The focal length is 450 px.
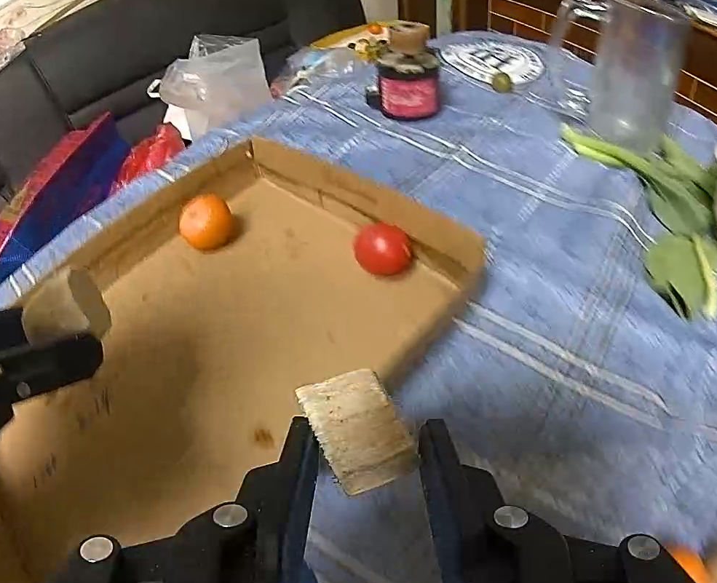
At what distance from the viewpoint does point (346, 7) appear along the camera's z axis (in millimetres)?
1140

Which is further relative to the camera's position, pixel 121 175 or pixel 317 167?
pixel 121 175

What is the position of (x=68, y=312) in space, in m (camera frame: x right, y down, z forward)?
(-0.109, 0.007, 0.142)

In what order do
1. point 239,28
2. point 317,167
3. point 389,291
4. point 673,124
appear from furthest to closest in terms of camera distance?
point 239,28 > point 673,124 > point 317,167 > point 389,291

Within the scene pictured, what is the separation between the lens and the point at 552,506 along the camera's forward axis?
16.8 cm

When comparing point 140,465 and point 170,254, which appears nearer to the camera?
point 140,465

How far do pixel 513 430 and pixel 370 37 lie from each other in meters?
1.18

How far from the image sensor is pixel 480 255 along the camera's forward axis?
22.2 centimetres

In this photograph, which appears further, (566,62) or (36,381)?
(566,62)

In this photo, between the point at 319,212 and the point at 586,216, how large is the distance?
0.19m

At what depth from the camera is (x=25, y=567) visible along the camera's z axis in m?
0.15

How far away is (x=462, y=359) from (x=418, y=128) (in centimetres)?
23.7

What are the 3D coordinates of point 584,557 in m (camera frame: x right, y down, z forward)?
(0.042, 0.049, 0.065)

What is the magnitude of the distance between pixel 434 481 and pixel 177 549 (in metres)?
0.06

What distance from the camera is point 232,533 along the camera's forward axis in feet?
0.23

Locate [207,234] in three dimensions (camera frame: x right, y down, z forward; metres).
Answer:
(-0.096, -0.037, 0.273)

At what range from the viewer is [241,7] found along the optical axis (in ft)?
3.19

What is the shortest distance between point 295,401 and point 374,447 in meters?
0.12

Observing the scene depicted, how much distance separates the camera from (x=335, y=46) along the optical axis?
1.00 metres

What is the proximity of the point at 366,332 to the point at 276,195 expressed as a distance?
0.14 m

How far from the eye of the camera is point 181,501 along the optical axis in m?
0.18

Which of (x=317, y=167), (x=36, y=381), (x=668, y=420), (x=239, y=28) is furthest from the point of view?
(x=239, y=28)

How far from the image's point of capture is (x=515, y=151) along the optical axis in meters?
0.35
